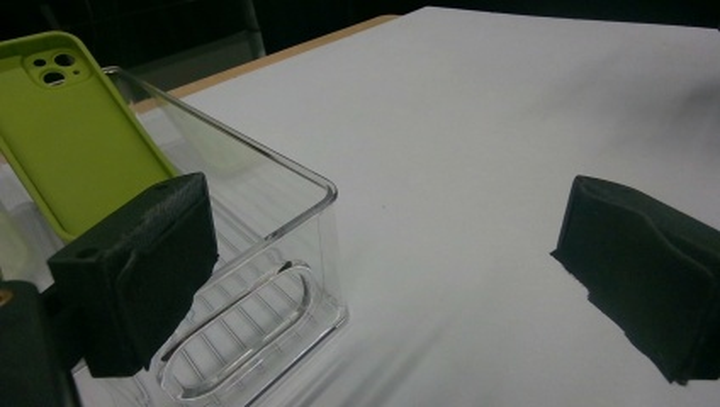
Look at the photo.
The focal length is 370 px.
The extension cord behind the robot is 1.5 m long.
Q: Checking: how far is the point seen at column 72, row 144 from my camera right now in centimetres? A rough figure will do.
A: 24
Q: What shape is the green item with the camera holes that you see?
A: Rectangular with rounded corners
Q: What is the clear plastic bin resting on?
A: A white tabletop
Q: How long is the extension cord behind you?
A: 1.5 m
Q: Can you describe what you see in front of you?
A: A green phone case sits in a clear plastic bin on a white tabletop, with two dark gripper fingers in the foreground.
